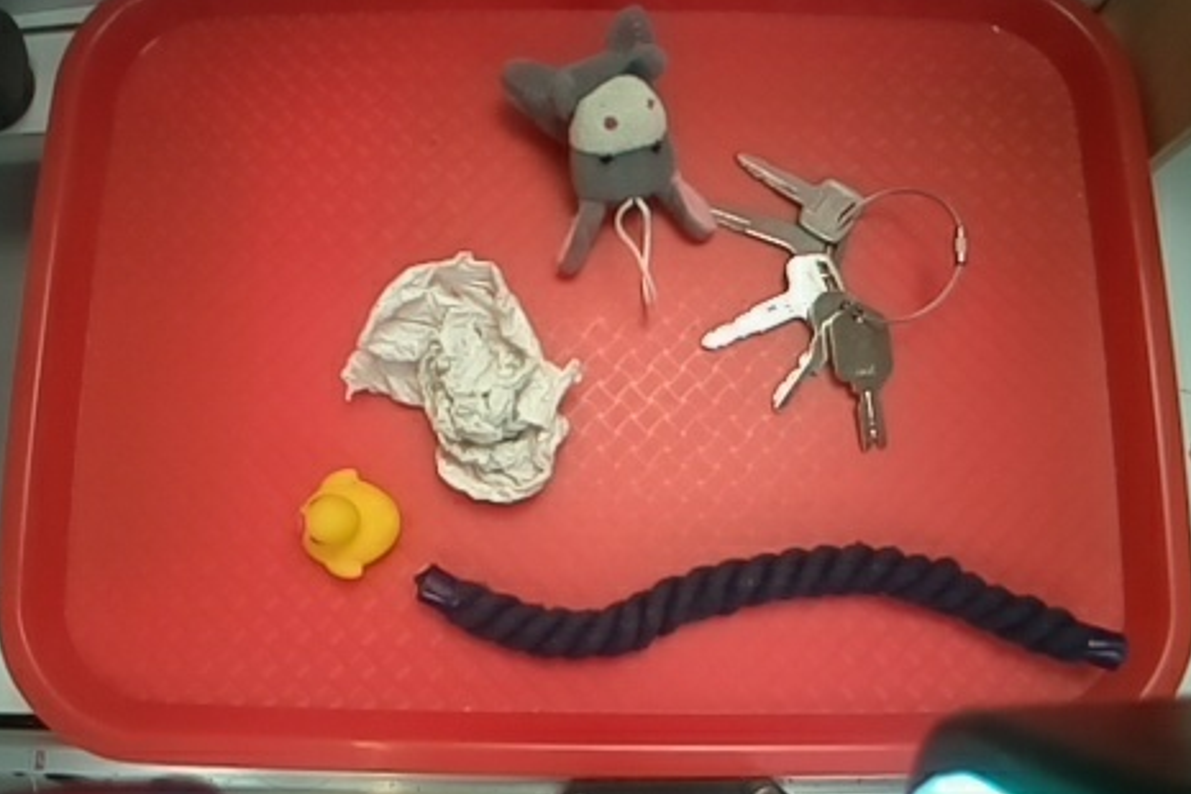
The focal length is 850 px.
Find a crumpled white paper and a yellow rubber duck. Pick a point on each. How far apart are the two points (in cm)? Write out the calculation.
Crumpled white paper: pixel (464, 372), depth ≈ 29.4 cm
Yellow rubber duck: pixel (347, 526), depth ≈ 29.1 cm
Gap across the image ≈ 6.7 cm
Depth gap = 29.4 - 29.1 = 0.3 cm
Total distance = √(gap across the image² + depth gap²) = √(6.7² + 0.3²) = 6.7 cm
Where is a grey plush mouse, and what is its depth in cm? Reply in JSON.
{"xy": [610, 124], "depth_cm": 30.0}
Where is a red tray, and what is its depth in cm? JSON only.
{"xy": [226, 178], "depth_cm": 31.9}
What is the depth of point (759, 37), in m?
0.330
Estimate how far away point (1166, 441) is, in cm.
29.6
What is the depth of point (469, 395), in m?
0.293
